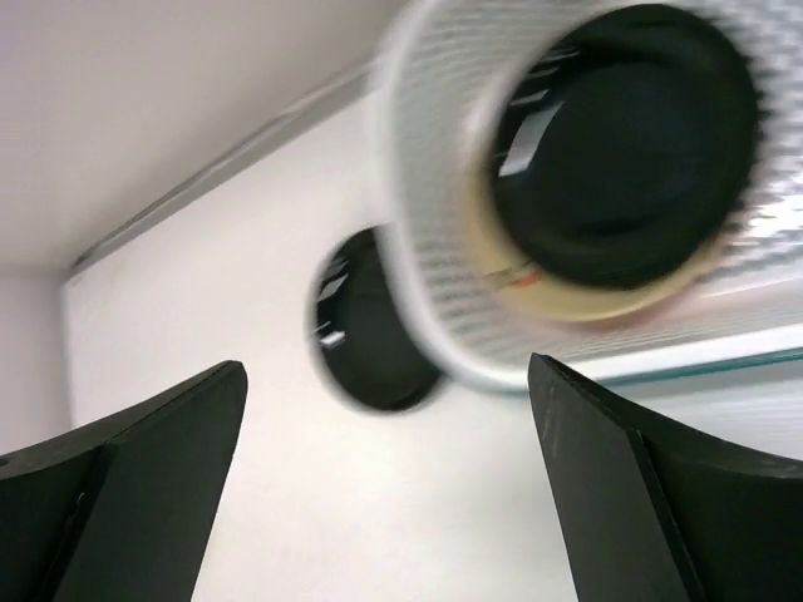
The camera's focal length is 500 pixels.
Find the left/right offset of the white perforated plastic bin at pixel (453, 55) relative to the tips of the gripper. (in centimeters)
Approximately 3.8 centimeters right.
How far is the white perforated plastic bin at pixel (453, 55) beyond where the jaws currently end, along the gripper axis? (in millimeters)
About 245 millimeters along the axis.
